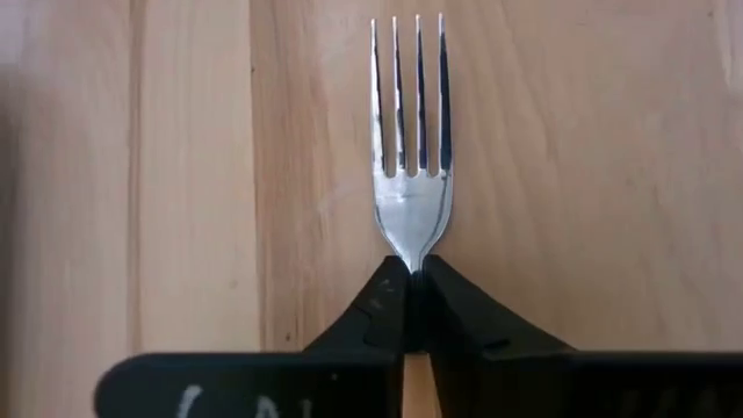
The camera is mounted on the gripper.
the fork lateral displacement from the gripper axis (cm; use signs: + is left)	-0.1
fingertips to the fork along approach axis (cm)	1.0
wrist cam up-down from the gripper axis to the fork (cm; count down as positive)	-2.2
